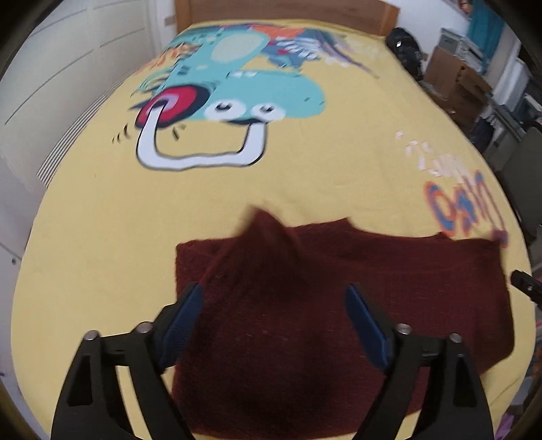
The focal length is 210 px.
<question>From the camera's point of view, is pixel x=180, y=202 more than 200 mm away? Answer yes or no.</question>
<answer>Yes.</answer>
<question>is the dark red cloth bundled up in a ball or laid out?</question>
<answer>It's laid out mostly flat on the yellow cover, with some wrinkles.</answer>
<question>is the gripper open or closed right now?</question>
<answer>The gripper is open, with its two black fingers spread apart.</answer>
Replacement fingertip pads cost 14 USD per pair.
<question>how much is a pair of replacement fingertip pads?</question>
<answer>A pair costs 14 USD.</answer>
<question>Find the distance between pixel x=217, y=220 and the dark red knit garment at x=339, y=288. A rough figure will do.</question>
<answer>Approx. 160 mm.</answer>
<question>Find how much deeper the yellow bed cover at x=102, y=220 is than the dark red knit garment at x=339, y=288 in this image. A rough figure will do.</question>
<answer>Approx. 45 mm.</answer>
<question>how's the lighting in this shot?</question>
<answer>Bright and fairly even.</answer>
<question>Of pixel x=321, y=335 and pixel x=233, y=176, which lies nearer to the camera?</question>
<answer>Pixel x=321, y=335.</answer>
